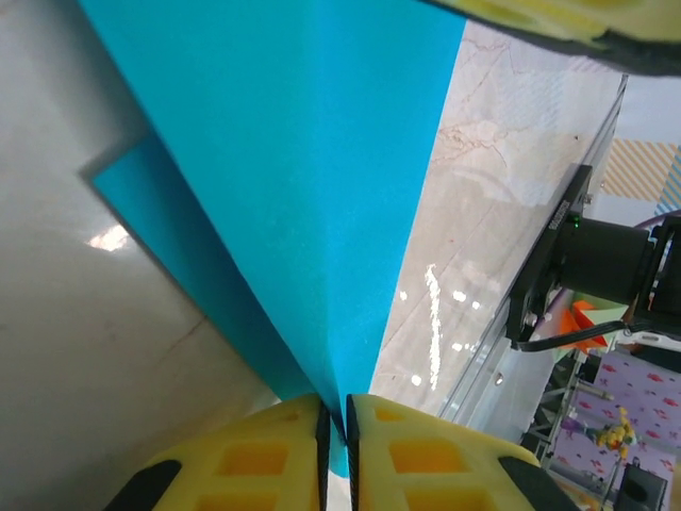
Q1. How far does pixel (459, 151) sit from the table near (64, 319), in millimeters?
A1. 129 millimeters

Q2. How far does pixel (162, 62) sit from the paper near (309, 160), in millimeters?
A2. 26 millimeters

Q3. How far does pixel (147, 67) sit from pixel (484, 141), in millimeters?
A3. 142 millimeters

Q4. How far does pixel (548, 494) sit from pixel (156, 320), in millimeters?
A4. 61 millimeters

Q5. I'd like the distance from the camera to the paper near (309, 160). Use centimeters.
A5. 6.9 centimeters

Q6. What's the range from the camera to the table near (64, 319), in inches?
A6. 2.1 inches

